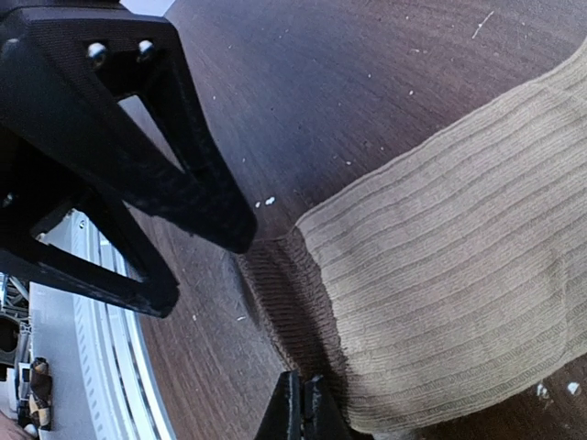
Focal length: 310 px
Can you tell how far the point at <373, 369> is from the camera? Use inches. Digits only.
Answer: 3.3
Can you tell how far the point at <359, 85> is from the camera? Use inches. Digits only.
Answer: 4.8
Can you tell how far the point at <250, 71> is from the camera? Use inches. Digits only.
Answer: 6.9
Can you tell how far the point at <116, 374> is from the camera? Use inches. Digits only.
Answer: 7.1
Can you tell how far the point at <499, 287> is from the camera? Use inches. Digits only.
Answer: 2.8
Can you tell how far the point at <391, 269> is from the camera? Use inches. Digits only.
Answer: 3.6
